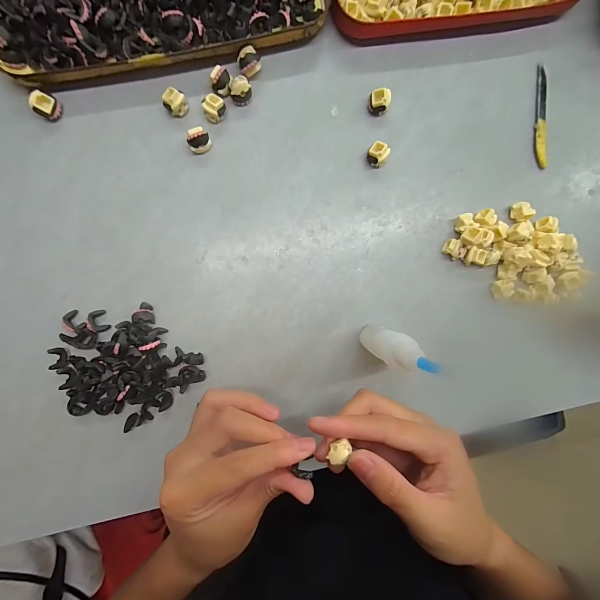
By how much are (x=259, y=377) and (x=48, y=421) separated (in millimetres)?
165

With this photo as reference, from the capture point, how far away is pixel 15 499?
0.23 m

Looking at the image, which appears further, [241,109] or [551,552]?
[551,552]

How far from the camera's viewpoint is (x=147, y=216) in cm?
22.9

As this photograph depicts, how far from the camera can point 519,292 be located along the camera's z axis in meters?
0.24

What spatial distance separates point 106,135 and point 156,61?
0.213ft

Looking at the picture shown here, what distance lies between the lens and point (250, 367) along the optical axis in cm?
23.9

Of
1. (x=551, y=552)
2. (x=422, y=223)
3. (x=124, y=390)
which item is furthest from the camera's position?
(x=551, y=552)

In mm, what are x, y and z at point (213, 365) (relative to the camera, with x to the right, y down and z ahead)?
(-68, 51, 235)

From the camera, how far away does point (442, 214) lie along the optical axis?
244 millimetres

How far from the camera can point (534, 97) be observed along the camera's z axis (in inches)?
9.53

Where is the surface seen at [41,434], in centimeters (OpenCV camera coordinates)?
(-20.0, 10.4, 23.1)

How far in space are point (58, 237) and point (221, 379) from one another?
0.529ft

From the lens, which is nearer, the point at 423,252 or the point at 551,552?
the point at 423,252

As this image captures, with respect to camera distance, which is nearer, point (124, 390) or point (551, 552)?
point (124, 390)

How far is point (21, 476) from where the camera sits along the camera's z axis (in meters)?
0.23

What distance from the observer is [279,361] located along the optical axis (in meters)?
0.24

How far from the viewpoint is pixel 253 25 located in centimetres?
21.4

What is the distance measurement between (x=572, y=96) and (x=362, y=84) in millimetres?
178

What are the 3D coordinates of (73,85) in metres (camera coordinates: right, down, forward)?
(-0.165, -0.156, 0.218)

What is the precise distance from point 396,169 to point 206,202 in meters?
0.15

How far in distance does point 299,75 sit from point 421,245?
16.4 cm

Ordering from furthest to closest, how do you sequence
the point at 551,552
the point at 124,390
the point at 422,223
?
the point at 551,552, the point at 422,223, the point at 124,390
